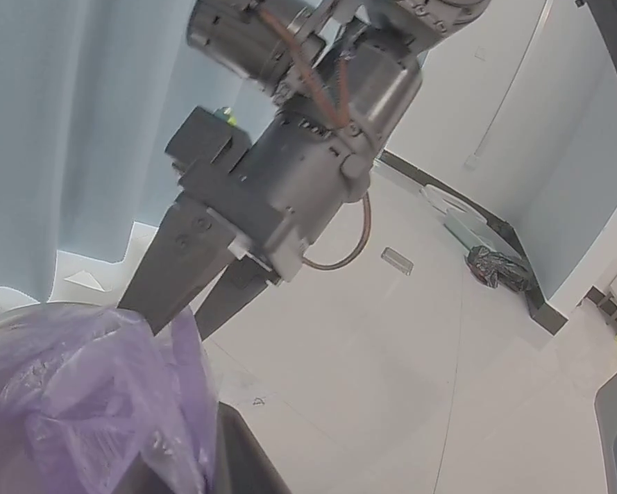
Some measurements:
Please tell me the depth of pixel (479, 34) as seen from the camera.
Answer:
Somewhere near 196.7 cm.
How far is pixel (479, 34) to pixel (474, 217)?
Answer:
I'd say 107.4 cm.
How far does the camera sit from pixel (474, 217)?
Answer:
It's roughly 210.4 cm from the lens.
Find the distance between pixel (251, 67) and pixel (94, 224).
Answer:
roughly 49.2 cm
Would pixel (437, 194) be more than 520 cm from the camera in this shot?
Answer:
no
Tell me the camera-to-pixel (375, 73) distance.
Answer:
Approximately 20.8 cm.
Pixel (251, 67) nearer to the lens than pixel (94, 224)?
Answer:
yes
